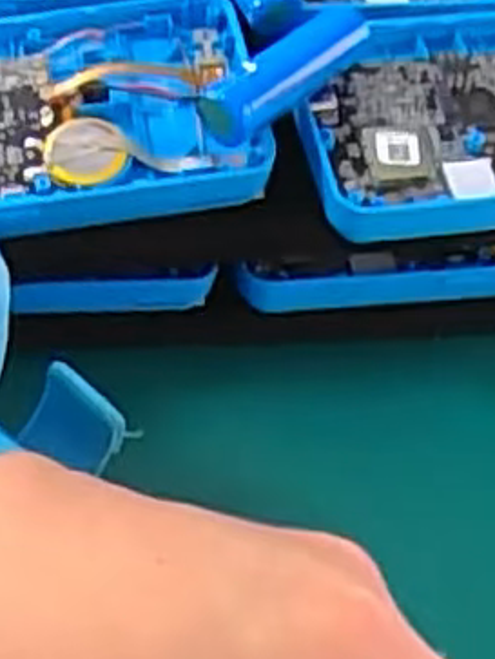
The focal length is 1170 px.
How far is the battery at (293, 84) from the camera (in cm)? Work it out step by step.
Edges: (206, 129), (365, 16)
Actual size ~ 4.8 cm
Size in the image = sqrt((365 - 206)**2 + (129 - 16)**2) = 195 px
Depth = focal length * actual size / size in the image = 1170 * 4.8 / 195 = 28.8 cm
